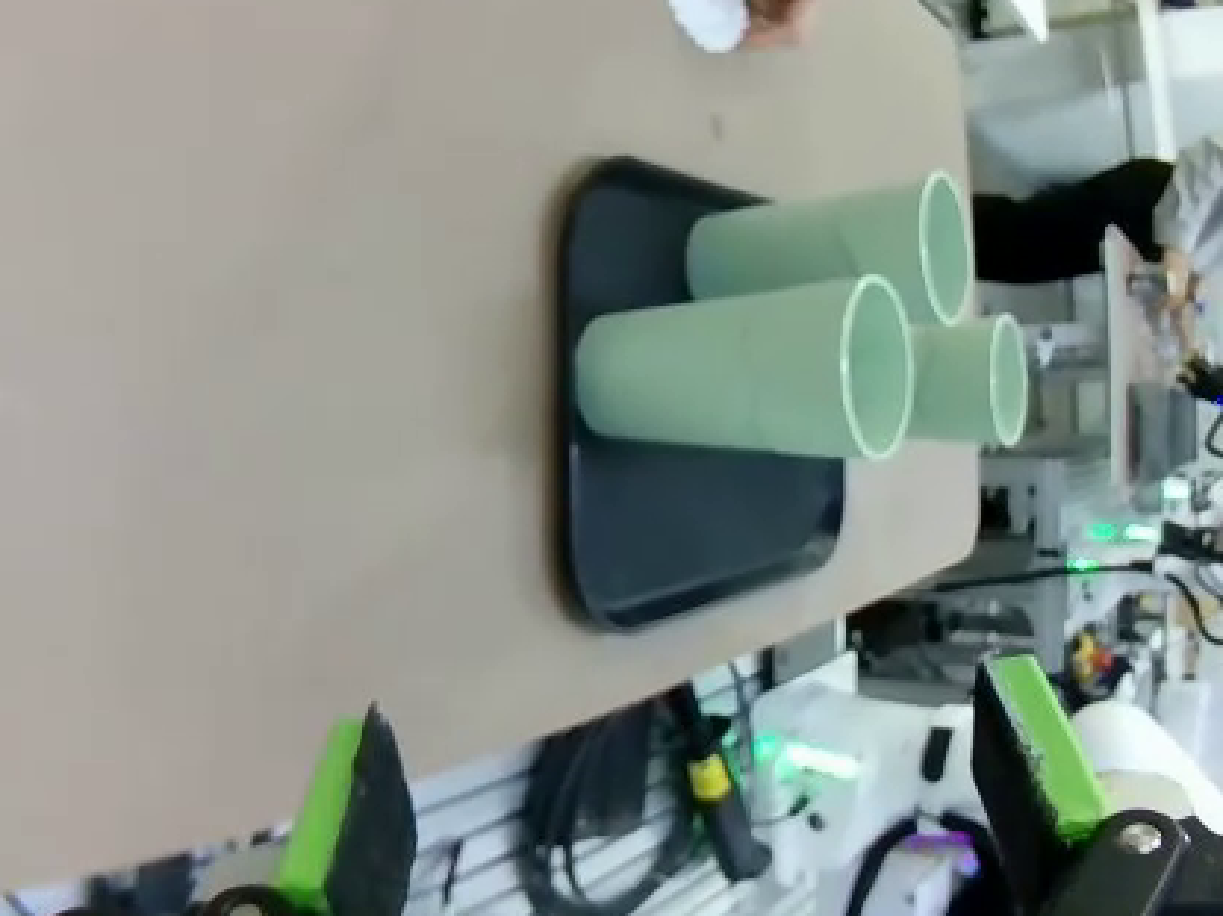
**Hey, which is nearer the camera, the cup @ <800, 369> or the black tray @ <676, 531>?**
The cup is nearer the lens.

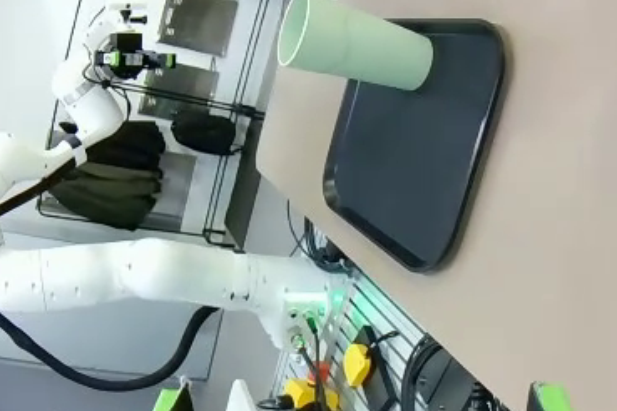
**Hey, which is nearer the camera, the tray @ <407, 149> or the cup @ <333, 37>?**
The cup is nearer the lens.

